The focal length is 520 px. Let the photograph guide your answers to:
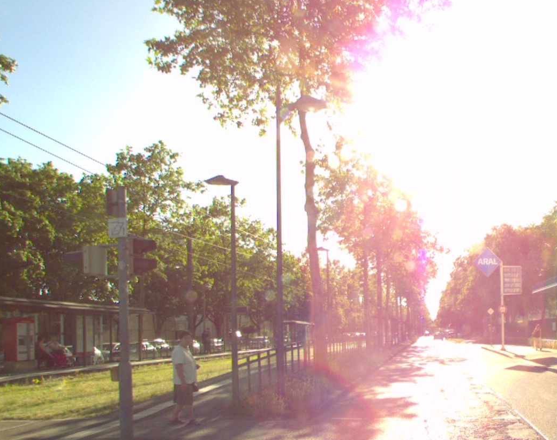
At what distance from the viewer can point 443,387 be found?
12912mm

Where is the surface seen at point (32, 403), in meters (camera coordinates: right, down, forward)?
(-5.14, 4.01, 12.53)

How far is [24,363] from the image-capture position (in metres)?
21.4

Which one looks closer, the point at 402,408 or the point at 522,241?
the point at 402,408

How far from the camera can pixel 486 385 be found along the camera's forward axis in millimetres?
13111

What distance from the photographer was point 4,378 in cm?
1744

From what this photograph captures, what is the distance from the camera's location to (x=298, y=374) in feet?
43.1

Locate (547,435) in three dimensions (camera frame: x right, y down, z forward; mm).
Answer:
(3734, 2916, 6289)

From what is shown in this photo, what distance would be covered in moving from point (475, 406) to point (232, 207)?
628 cm

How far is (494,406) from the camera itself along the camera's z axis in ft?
30.3

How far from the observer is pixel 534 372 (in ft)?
52.9

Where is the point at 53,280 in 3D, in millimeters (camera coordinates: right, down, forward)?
(-14903, 4571, 41692)

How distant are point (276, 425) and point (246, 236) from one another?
106 ft

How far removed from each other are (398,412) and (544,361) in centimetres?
1585

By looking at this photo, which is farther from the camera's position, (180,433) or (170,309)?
(170,309)

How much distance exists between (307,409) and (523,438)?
4.37m

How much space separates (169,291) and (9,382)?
1619 inches

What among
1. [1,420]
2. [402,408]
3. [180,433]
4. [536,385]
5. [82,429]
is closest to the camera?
[180,433]

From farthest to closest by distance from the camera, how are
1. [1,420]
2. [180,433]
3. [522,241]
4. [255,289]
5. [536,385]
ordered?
[255,289] → [522,241] → [536,385] → [1,420] → [180,433]

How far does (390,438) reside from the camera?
683 cm

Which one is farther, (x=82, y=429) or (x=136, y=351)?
(x=136, y=351)

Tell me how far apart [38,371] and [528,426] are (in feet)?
59.8

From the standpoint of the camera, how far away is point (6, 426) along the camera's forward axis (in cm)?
966
